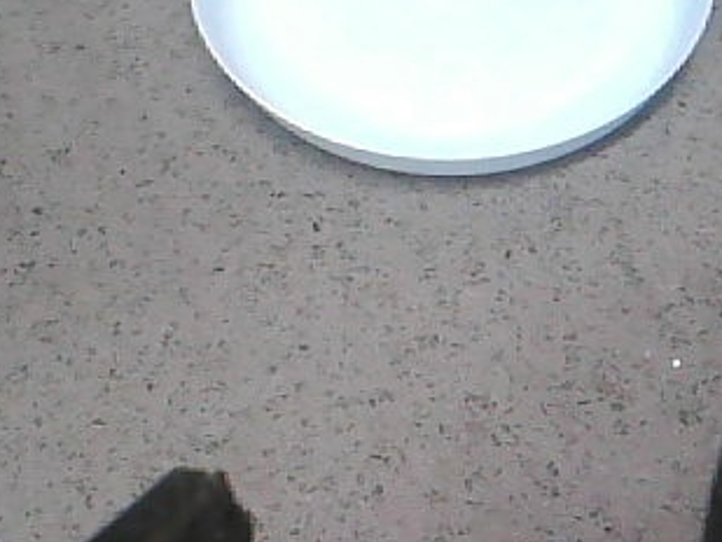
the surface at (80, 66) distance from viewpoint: 16.4 in
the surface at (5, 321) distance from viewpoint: 14.1 in
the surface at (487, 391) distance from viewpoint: 13.0 in
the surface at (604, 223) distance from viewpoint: 14.1 in
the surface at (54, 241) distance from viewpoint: 14.7 in
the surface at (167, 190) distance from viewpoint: 15.0 in
